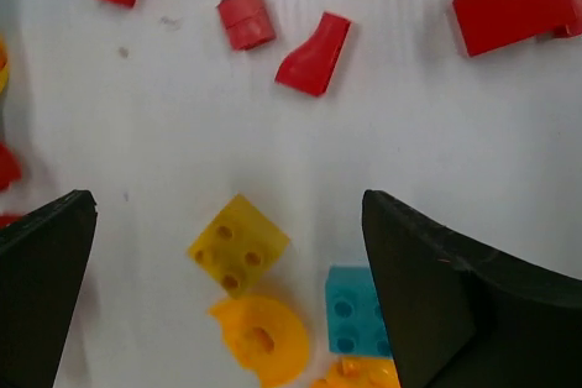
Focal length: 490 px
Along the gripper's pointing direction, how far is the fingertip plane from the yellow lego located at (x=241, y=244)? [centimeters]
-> 1.6 centimeters.
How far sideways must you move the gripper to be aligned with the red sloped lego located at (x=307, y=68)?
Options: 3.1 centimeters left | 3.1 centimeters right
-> 3.1 centimeters right
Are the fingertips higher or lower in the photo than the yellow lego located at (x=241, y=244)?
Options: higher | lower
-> higher
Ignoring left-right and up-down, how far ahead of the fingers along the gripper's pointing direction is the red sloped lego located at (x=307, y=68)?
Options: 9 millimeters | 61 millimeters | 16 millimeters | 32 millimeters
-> 61 millimeters
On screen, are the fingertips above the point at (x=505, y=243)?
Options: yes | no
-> yes
